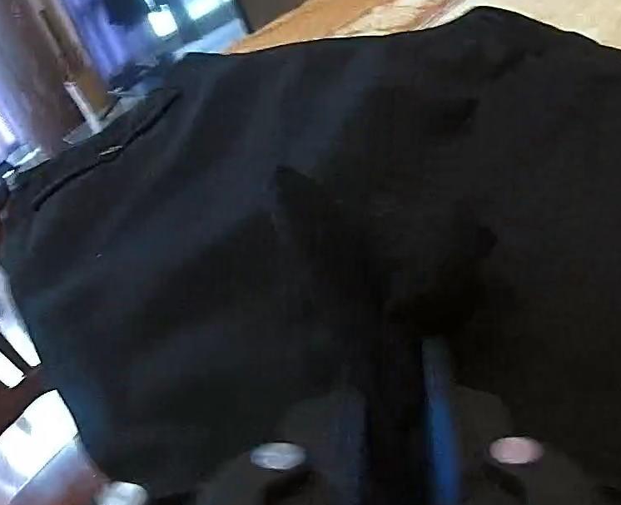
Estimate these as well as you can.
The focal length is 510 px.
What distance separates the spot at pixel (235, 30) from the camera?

The camera is 33.3 inches from the spot at pixel (235, 30).

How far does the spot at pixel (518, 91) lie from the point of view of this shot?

I'd say 7.4 inches.

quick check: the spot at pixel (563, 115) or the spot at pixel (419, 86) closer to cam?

The spot at pixel (563, 115), it seems.

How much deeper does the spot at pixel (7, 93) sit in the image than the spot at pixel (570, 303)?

105.2 inches more distance.

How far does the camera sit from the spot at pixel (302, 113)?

I'd estimate 9.6 inches.

